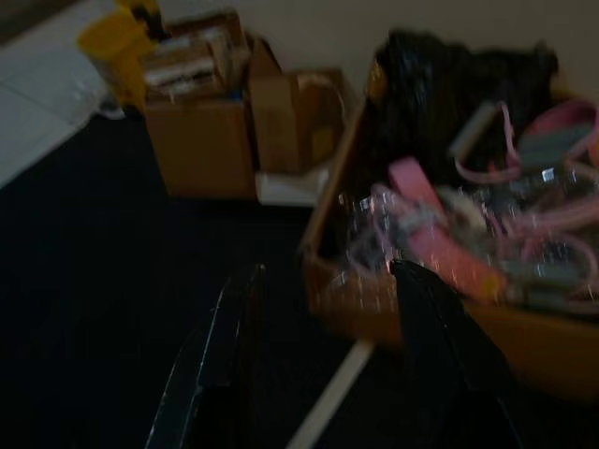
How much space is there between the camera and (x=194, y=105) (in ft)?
2.831

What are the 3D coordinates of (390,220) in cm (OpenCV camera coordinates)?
(12.4, 0.1, 52.7)

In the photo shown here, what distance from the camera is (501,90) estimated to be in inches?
24.23

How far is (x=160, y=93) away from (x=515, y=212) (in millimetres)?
760

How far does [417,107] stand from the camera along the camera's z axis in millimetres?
618

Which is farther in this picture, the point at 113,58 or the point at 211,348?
the point at 113,58

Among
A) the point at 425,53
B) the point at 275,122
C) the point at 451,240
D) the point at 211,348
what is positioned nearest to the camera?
the point at 211,348

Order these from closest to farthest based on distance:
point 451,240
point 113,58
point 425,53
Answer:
point 451,240
point 425,53
point 113,58

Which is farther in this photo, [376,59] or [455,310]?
[376,59]

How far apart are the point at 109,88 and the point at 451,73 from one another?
1159 millimetres

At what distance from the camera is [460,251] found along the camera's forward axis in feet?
1.517

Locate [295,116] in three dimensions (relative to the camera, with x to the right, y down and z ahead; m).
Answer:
(-0.011, -0.215, 0.797)

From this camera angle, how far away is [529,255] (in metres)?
0.504

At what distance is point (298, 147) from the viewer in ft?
2.739

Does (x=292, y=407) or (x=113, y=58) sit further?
(x=113, y=58)

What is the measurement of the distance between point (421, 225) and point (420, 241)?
0.020 meters

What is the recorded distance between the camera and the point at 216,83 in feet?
2.758

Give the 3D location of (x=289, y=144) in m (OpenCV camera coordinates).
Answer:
(-0.024, -0.165, 0.839)

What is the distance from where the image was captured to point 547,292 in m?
0.466

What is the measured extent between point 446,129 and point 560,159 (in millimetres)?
164

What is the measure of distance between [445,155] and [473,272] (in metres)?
0.216

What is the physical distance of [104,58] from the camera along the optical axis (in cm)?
115.1

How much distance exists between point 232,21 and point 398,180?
0.614 m
